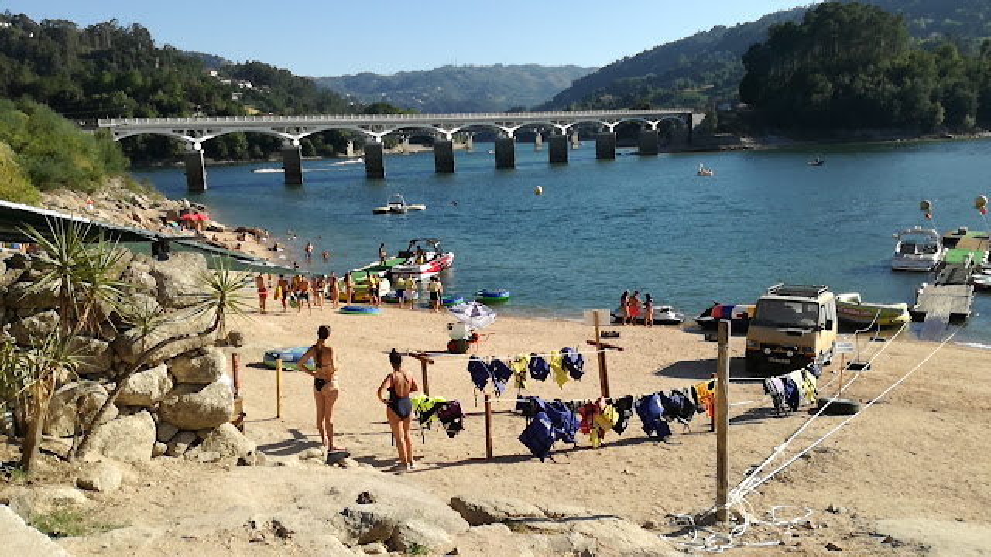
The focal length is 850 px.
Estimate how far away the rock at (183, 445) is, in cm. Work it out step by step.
Edges: (191, 431), (169, 456)
Real size ≈ 38.5 cm
Apparent size = √((191 − 169)² + (456 − 431)²) = 33 px
Distance = focal length × real size ÷ apparent size = 850 × 38.5 ÷ 33 = 991.7 cm
